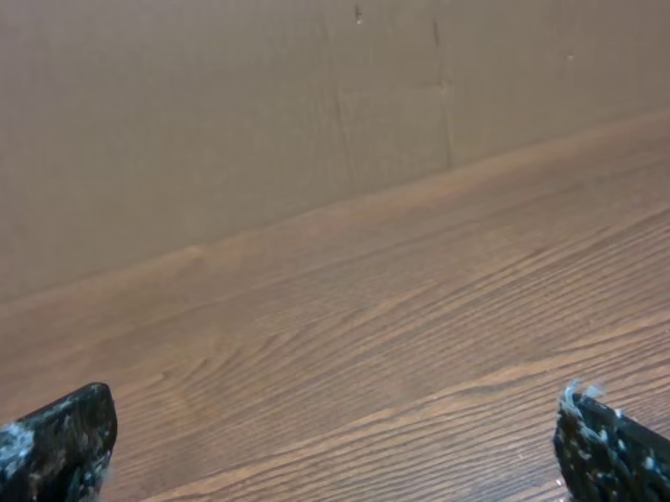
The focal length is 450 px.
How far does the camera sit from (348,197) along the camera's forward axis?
2.108ft

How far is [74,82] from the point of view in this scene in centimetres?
51.4

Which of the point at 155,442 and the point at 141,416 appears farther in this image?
the point at 141,416

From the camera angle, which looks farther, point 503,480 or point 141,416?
point 141,416

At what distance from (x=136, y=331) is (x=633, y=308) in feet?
1.473

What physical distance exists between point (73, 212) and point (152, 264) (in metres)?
0.114

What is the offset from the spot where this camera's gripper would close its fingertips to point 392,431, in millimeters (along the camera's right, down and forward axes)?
(37, 83, 197)

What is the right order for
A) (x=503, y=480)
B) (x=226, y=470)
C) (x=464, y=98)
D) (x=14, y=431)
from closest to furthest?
1. (x=14, y=431)
2. (x=503, y=480)
3. (x=226, y=470)
4. (x=464, y=98)

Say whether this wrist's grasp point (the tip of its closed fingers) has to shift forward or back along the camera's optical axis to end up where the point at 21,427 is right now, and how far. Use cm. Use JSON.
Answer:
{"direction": "back", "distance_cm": 2.4}

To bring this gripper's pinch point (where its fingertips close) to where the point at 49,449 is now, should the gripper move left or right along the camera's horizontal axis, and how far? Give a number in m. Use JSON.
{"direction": "left", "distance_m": 0.048}

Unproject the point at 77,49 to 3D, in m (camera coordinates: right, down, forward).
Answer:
(-0.285, -0.223, 0.501)

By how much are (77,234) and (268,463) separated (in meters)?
0.438

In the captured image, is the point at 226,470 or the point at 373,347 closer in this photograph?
the point at 226,470

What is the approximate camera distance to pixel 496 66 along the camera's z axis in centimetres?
61.3

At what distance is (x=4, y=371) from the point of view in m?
0.457

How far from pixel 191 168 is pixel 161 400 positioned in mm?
315

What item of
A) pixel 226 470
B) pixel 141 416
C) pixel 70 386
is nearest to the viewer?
pixel 226 470

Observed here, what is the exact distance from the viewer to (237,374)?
37.4 cm

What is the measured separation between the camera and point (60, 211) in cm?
56.6

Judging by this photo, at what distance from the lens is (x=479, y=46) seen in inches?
23.54

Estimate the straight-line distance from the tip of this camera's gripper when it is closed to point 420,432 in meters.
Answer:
0.215

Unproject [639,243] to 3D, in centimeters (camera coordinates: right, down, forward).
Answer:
(27.7, -0.7, 40.4)

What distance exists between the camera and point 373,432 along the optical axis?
0.965ft

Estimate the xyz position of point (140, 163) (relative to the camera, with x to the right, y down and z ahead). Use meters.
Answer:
(-0.241, -0.108, 0.564)

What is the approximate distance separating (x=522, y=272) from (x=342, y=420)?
0.214 metres

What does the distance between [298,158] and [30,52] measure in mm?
318

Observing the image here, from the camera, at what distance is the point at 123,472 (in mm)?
313
